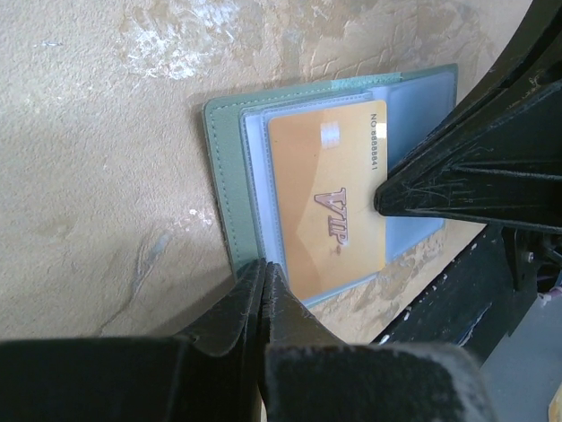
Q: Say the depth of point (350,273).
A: 171 mm
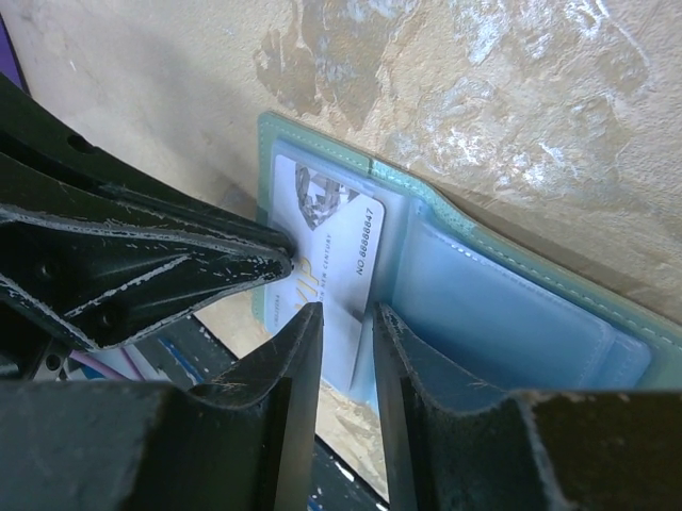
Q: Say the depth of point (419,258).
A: 130 mm
